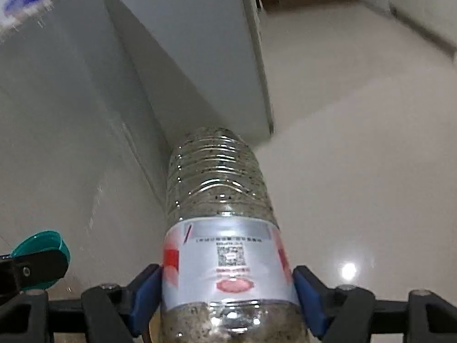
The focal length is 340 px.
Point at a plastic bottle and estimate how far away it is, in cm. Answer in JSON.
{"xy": [229, 298], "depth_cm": 10.4}
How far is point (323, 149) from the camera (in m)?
1.200
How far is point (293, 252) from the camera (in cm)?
92.2
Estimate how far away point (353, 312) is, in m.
0.081
